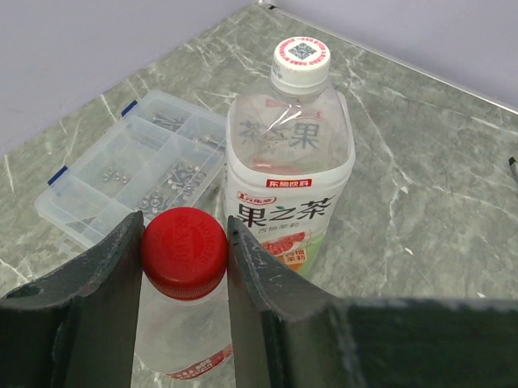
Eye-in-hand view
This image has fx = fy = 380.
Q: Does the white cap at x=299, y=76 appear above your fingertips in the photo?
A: Yes.
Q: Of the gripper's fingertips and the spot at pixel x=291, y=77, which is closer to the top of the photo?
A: The spot at pixel x=291, y=77.
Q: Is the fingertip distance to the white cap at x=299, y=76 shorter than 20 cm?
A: Yes.
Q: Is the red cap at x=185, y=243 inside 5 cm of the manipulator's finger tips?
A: Yes.
